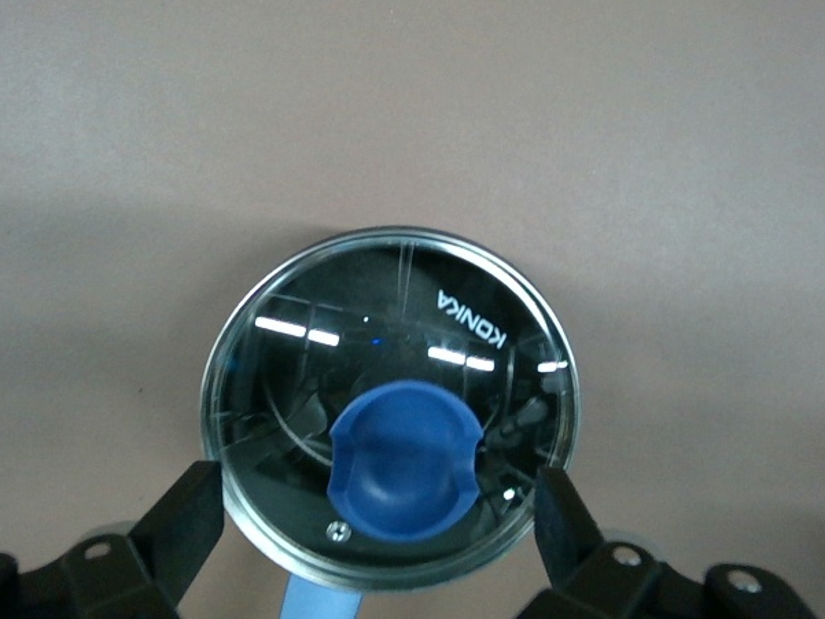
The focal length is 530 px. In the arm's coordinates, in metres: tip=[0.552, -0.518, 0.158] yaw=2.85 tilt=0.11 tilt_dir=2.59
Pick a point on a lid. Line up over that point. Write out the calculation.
Lid: pixel (390, 427)
Where the gripper would land: (377, 470)
Error right in the image: about 0.005 m
Error up in the image: about 0.015 m
Image right, in the arm's axes = (cos(yaw), sin(yaw)) = (cos(2.85), sin(2.85)) = (-0.958, 0.287)
Image up, in the arm's axes = (-sin(yaw), cos(yaw)) = (-0.287, -0.958)
Move = error right * image right + error up * image up = 0.005 * (-0.958, 0.287) + 0.015 * (-0.287, -0.958) = (-0.009, -0.013) m
New position = tip + move = (0.552, -0.518) + (-0.009, -0.013) = (0.543, -0.531) m
Distance to move = sqrt((-0.009)^2 + (-0.013)^2) = 0.016 m
Lined up before moving (within 0.02 m)? 0.016 < 0.02, so yes
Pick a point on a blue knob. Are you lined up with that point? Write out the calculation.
Blue knob: pixel (404, 460)
Where the gripper would land: (377, 470)
Error right in the image: about 0.010 m
Error up in the image: about 0.003 m
Image right, in the arm's axes = (cos(yaw), sin(yaw)) = (cos(2.85), sin(2.85)) = (-0.958, 0.287)
Image up, in the arm's axes = (-sin(yaw), cos(yaw)) = (-0.287, -0.958)
Move = error right * image right + error up * image up = 0.010 * (-0.958, 0.287) + 0.003 * (-0.287, -0.958) = (-0.010, 0.000) m
New position = tip + move = (0.552, -0.518) + (-0.010, 0.000) = (0.542, -0.518) m
Distance to move = sqrt((-0.010)^2 + 0.000^2) = 0.010 m
Lined up (within 0.02 m)? 0.010 < 0.02, so yes
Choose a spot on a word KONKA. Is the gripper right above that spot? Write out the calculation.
Word KONKA: pixel (472, 321)
Where the gripper would land: (377, 470)
Error right in the image: about 0.045 m
Error up in the image: about 0.042 m
Image right, in the arm's axes = (cos(yaw), sin(yaw)) = (cos(2.85), sin(2.85)) = (-0.958, 0.287)
Image up, in the arm's axes = (-sin(yaw), cos(yaw)) = (-0.287, -0.958)
Move = error right * image right + error up * image up = 0.045 * (-0.958, 0.287) + 0.042 * (-0.287, -0.958) = (-0.055, -0.027) m
New position = tip + move = (0.552, -0.518) + (-0.055, -0.027) = (0.497, -0.545) m
Distance to move = sqrt((-0.055)^2 + (-0.027)^2) = 0.061 m
Lined up (within 0.02 m)? 0.061 >= 0.02, so no
